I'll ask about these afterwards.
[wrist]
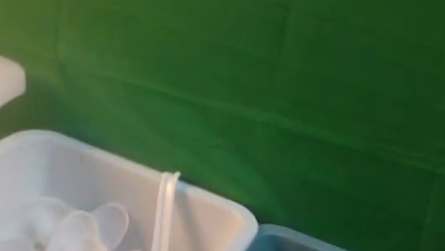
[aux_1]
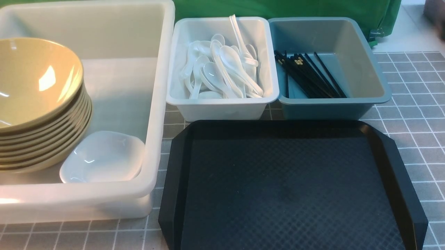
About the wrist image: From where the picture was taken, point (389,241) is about 598 millimetres away.
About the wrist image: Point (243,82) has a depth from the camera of 603 millimetres.
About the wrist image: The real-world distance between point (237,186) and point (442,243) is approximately 175 millimetres.
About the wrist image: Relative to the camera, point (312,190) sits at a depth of 613 millimetres.
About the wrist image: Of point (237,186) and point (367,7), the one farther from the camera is point (237,186).
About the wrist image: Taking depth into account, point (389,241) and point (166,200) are 189 millimetres apart.
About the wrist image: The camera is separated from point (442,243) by 577 millimetres.
